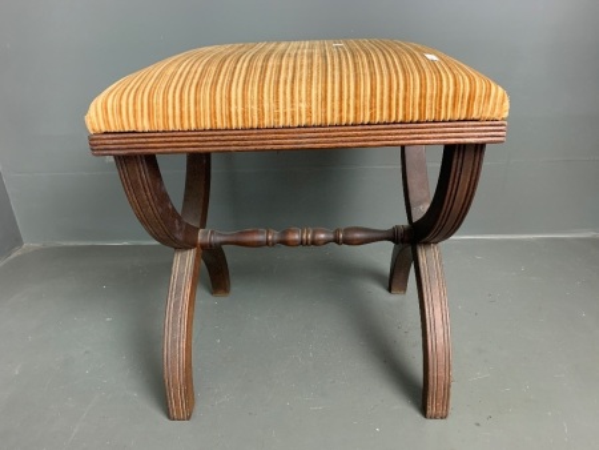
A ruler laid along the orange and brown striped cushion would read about 47 centimeters.
